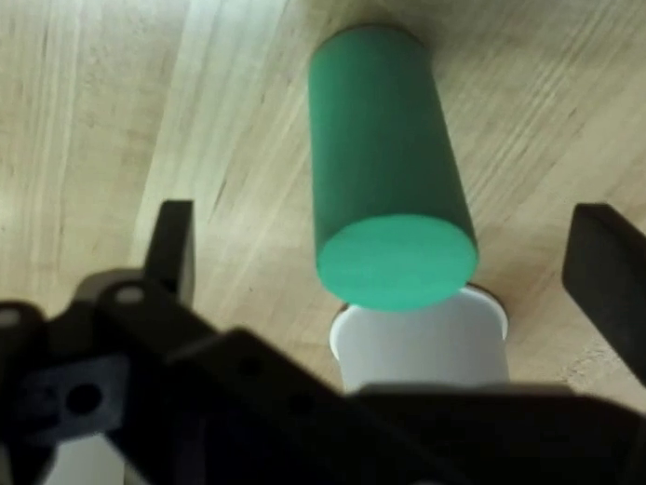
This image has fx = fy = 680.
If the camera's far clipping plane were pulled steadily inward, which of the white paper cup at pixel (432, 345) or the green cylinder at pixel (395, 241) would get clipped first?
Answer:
the white paper cup
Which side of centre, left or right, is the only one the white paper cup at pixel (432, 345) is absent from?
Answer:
left
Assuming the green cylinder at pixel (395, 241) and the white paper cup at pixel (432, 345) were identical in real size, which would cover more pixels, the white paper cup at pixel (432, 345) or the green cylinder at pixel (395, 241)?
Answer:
the green cylinder
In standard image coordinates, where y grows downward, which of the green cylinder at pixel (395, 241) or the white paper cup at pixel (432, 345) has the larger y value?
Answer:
the white paper cup
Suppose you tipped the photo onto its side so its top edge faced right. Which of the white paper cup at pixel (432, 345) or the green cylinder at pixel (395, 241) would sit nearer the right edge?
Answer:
the green cylinder
